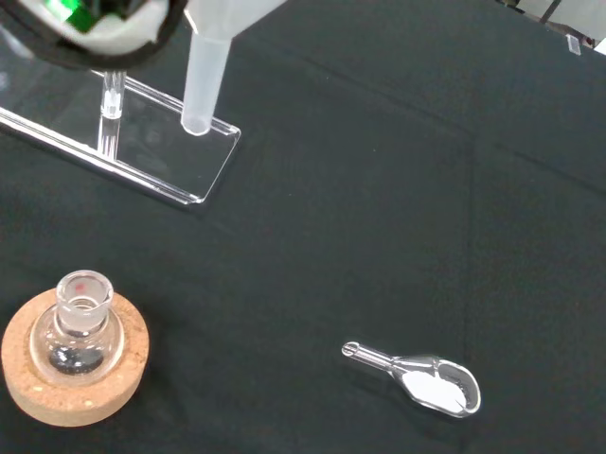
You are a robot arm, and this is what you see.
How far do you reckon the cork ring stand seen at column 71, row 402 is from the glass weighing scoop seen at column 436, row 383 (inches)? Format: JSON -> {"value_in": 9.8}
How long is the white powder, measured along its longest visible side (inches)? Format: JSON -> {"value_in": 1.9}
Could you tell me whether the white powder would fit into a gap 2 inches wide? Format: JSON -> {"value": true}
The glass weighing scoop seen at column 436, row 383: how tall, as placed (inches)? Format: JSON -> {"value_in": 0.8}
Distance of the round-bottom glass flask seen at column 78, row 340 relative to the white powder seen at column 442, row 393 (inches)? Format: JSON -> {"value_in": 10.1}
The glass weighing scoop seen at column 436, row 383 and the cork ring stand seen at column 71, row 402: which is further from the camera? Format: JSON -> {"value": "glass weighing scoop"}
